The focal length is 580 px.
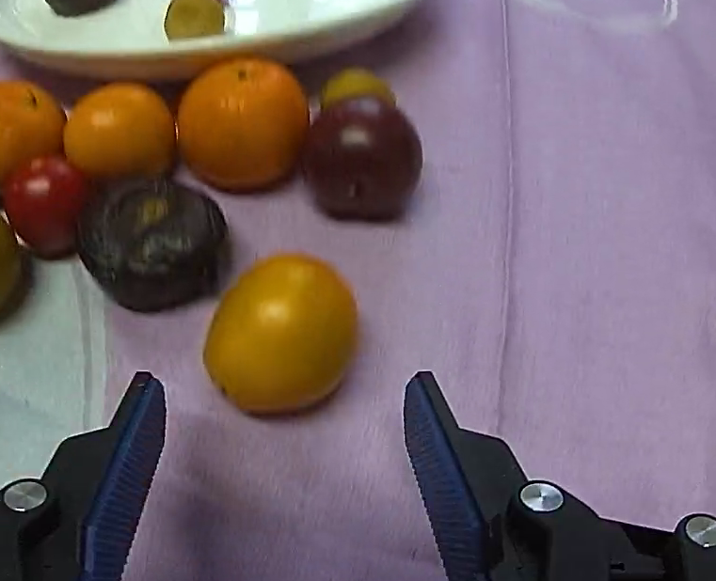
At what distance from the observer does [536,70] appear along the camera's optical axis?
9.44 inches

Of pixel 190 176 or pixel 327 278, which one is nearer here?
pixel 327 278

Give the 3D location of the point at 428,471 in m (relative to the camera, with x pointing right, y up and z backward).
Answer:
(0.014, -0.035, -0.107)

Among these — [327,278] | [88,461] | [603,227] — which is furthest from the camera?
[603,227]

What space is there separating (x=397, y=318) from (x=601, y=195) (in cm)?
9.5

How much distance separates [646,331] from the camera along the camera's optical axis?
17.0cm

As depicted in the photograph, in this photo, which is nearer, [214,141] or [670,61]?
[214,141]

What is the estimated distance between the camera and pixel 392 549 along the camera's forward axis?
0.134 m

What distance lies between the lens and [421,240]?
189mm

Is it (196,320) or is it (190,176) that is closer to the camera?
(196,320)

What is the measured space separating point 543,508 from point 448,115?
0.576ft

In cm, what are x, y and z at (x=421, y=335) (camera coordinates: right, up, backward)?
(1.9, -1.3, -16.9)

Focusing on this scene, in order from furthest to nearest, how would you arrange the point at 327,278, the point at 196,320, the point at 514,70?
the point at 514,70 > the point at 196,320 > the point at 327,278

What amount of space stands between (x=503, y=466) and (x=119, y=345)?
0.114 metres

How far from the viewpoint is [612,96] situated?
0.233 m

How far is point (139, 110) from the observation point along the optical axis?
0.174m

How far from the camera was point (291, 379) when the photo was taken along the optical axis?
0.133m

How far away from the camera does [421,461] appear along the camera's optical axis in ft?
0.365

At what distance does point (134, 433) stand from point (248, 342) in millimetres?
41

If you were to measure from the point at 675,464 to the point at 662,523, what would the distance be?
0.018 metres

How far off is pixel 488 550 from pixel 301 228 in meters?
0.132

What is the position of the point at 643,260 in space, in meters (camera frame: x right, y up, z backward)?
(0.100, 0.008, -0.185)

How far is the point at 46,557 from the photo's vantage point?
0.216 feet
